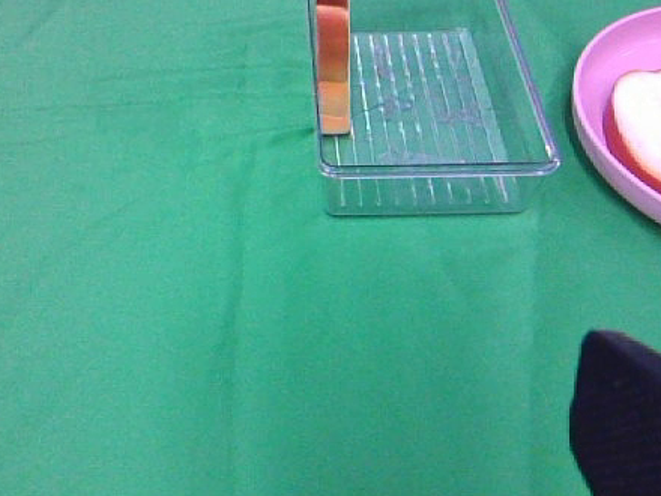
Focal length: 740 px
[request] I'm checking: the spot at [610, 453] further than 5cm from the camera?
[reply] Yes.
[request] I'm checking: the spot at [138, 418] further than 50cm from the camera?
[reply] No.
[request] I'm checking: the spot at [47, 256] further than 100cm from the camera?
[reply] No.
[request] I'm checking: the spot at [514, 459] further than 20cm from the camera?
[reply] Yes.
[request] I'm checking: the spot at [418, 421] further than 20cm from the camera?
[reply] Yes.
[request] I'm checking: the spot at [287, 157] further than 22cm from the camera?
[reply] Yes.
